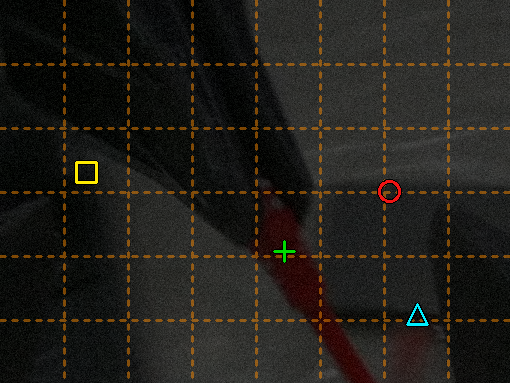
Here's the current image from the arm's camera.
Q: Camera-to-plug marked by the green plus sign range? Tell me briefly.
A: Depth: 17.1cm.
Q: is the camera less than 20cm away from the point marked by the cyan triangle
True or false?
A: False
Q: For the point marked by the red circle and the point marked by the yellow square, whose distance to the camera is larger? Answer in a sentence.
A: That would be the point marked by the yellow square.
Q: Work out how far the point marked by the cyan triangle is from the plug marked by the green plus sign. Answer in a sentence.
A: My estimate is 33.4cm.
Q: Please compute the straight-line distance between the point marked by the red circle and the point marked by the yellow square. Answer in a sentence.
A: The distance is about 27.4cm.
